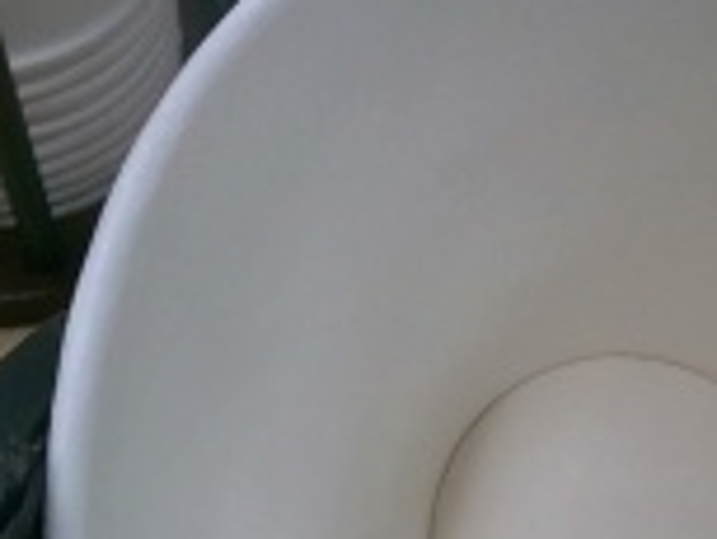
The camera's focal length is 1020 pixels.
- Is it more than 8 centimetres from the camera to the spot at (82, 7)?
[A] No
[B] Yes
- [B] Yes
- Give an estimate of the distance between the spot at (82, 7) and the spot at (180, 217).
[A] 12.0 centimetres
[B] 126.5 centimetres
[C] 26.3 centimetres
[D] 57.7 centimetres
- [A] 12.0 centimetres
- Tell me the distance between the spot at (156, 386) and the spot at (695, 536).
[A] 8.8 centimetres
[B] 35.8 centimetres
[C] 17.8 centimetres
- [A] 8.8 centimetres
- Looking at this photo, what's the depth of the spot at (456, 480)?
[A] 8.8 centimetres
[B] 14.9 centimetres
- [B] 14.9 centimetres
